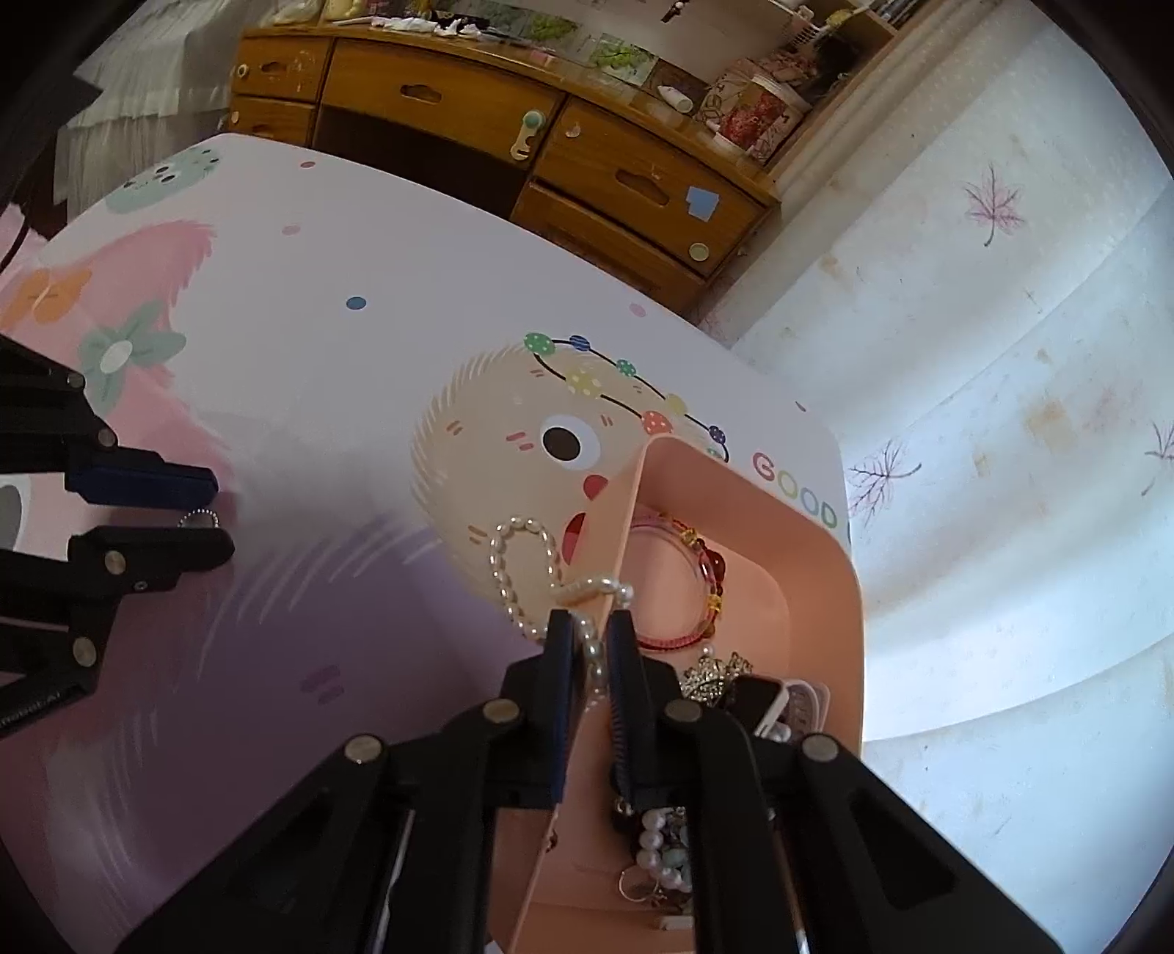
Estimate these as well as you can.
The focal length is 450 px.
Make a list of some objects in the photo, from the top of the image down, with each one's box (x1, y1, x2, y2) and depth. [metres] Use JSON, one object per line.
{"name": "red beaded bracelet", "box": [632, 515, 726, 652], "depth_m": 0.196}
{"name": "silver rhinestone jewelry", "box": [678, 646, 754, 707], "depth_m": 0.146}

